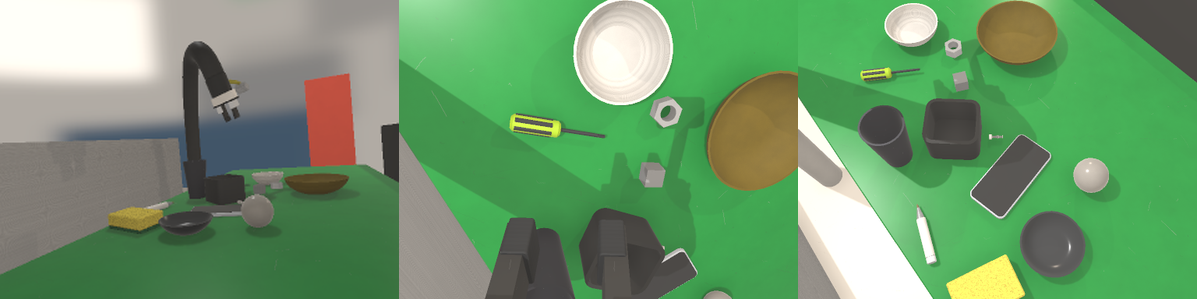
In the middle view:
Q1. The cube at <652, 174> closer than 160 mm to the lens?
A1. nope

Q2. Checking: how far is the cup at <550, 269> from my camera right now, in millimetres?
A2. 319 mm

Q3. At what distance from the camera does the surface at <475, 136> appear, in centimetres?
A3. 33.4 cm

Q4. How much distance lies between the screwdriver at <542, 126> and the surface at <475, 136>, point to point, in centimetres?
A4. 8.2 cm

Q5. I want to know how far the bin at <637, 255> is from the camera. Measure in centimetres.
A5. 42.6 cm

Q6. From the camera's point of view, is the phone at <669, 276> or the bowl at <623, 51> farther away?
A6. the phone

